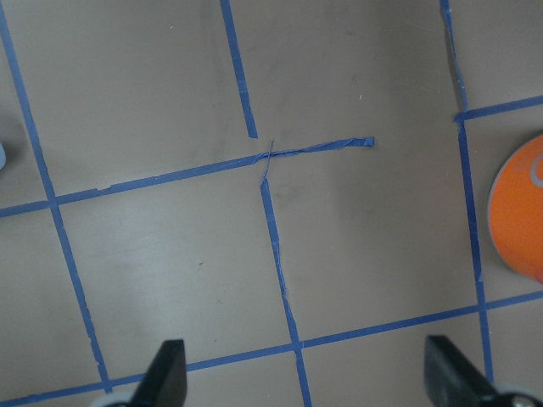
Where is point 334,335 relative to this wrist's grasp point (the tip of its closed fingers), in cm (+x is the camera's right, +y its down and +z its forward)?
(6.4, 10.2, 32.2)

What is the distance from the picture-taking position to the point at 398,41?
0.433 meters

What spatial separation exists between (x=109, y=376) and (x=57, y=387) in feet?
0.218

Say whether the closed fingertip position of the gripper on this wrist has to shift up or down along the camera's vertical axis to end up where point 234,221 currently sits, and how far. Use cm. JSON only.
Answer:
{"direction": "up", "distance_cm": 3.8}

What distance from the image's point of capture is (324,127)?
445 mm

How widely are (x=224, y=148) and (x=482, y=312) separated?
0.370 m

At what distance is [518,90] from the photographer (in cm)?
44.3

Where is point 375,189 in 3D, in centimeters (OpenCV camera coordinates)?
(11.9, -1.8, 45.7)

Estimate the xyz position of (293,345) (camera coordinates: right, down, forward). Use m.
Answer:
(0.025, 0.173, 0.483)

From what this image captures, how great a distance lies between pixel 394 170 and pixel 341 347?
0.735 ft

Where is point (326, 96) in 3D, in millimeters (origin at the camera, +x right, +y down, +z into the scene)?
(60, -122, 440)

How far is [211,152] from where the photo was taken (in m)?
0.447

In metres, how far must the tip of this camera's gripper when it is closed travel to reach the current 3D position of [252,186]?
0.305

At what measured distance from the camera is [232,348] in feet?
1.580

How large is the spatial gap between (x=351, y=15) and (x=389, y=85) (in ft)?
0.282

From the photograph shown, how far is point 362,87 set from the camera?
44.0cm

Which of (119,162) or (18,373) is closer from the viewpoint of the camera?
(119,162)

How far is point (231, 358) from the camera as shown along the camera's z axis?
0.484 metres

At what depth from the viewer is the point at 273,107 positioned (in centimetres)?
44.1

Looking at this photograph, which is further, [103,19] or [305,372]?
[305,372]

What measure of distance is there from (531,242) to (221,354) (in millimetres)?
363

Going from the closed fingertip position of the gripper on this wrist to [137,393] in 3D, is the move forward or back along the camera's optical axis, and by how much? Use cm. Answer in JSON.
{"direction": "back", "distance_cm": 4.8}

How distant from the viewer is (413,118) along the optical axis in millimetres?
446

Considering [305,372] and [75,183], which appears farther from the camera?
[305,372]

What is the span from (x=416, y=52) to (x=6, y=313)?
1.852ft
